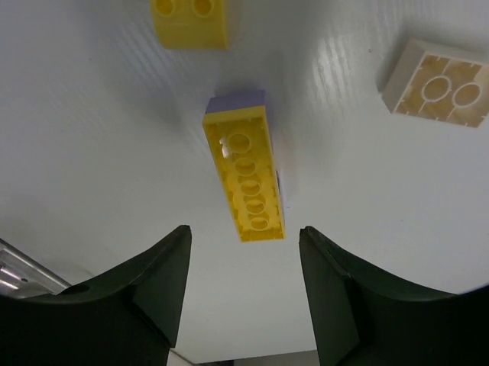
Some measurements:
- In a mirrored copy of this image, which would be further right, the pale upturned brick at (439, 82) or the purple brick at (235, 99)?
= the purple brick
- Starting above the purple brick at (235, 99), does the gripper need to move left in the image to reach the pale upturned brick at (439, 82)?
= no
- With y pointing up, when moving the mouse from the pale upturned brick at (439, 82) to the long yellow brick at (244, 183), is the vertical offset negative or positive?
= negative
